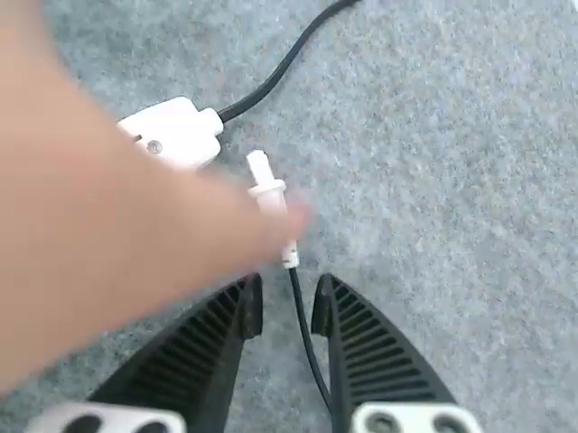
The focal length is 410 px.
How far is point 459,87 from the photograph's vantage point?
0.262m

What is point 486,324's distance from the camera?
233 millimetres

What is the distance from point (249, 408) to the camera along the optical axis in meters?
0.172

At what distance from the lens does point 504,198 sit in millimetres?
261

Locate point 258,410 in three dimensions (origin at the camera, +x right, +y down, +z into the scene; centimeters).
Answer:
(-1.7, 8.2, 17.3)

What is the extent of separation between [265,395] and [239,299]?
3.13 inches

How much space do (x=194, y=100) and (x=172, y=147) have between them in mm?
38

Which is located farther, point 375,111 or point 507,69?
point 507,69

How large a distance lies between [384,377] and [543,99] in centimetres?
28.9

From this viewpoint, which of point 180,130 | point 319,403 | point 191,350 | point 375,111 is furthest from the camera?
point 375,111

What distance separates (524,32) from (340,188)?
213 millimetres

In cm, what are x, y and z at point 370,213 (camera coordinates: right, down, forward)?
(3.9, -0.2, 21.5)

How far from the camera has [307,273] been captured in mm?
194

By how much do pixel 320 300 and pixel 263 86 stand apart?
11.4cm

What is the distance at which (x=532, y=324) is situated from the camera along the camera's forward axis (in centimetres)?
24.8

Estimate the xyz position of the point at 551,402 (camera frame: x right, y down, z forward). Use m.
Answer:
(0.152, 0.111, 0.243)

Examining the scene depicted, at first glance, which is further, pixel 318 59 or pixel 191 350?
pixel 318 59

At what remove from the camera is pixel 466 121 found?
259 millimetres

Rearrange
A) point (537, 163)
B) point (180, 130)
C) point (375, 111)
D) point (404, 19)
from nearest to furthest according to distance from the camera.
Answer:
point (180, 130), point (375, 111), point (404, 19), point (537, 163)

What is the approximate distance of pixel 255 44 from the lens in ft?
0.674

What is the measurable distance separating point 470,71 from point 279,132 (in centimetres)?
15.1

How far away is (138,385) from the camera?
8.0 cm

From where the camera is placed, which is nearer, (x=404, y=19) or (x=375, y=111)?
(x=375, y=111)
